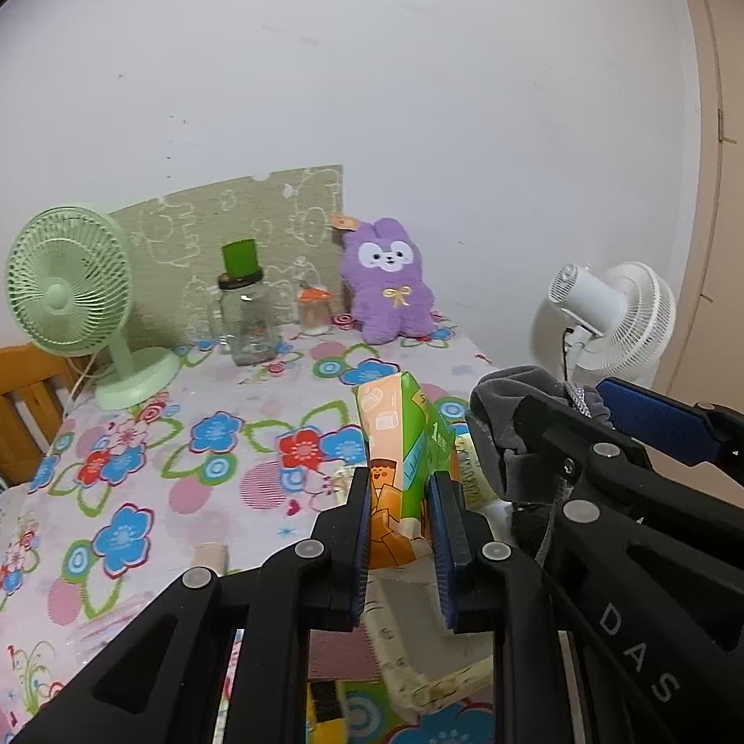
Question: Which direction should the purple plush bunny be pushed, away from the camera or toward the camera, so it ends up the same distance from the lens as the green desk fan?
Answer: toward the camera

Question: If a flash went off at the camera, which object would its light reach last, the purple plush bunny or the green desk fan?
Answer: the purple plush bunny

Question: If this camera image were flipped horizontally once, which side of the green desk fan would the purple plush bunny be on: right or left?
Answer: left

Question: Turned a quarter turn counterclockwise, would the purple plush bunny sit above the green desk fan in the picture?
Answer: yes

